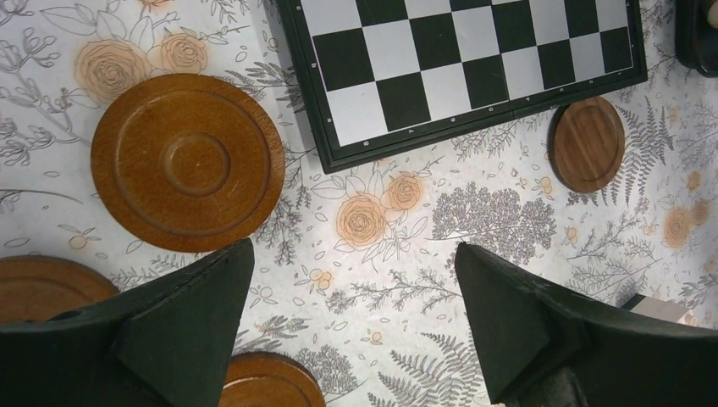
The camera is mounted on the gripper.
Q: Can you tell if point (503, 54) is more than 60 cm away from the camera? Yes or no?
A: No
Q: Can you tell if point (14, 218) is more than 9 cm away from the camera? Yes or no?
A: Yes
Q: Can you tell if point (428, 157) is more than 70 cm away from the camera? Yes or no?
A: No
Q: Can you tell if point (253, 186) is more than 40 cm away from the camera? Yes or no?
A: No
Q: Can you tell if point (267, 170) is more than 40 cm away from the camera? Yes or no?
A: No
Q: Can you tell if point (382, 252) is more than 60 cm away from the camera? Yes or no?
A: No
